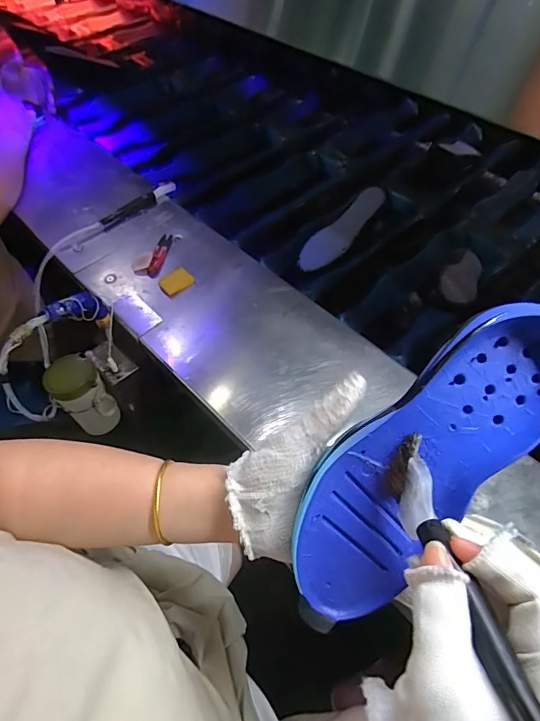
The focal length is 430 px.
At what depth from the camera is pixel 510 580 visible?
0.196 meters

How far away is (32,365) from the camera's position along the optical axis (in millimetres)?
1218

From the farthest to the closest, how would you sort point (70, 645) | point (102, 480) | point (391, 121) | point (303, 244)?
1. point (391, 121)
2. point (303, 244)
3. point (102, 480)
4. point (70, 645)

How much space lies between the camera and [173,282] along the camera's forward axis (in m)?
0.695

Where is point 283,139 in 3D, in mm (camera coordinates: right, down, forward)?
(35, -553, 1075)

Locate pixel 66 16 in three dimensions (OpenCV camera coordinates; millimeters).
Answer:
(-751, -1268, 1583)

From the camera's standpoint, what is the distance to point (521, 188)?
960mm

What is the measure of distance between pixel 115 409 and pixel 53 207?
433 millimetres

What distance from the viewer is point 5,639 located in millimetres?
167

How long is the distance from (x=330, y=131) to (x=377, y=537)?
109.1 cm

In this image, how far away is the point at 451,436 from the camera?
0.270m

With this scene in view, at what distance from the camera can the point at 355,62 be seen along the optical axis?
1.231 m

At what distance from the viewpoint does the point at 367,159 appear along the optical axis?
101.7cm

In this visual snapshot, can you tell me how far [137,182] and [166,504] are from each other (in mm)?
748

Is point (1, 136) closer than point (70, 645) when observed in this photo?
No

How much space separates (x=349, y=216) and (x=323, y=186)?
199mm

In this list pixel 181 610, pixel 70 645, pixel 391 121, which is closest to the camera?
pixel 70 645

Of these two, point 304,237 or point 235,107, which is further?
point 235,107

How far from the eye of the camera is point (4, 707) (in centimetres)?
15.2

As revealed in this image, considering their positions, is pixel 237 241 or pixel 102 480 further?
pixel 237 241

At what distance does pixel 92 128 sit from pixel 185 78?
40.0 cm

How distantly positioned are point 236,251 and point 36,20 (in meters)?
1.570

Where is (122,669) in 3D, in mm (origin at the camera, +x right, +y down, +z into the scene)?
(-72, 151, 208)
